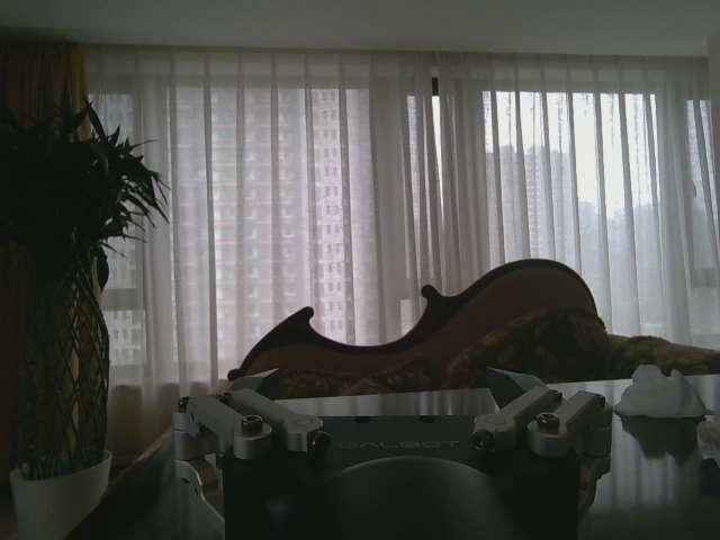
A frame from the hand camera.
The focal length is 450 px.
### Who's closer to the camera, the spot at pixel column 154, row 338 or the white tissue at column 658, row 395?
white tissue at column 658, row 395

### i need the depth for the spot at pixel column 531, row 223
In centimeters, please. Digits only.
268.5

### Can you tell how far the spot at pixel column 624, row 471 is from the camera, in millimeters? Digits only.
406

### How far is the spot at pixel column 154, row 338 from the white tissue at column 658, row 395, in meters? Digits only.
2.403

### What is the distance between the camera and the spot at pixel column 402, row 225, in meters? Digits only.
2.578

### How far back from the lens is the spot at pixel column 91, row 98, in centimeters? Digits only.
236.9

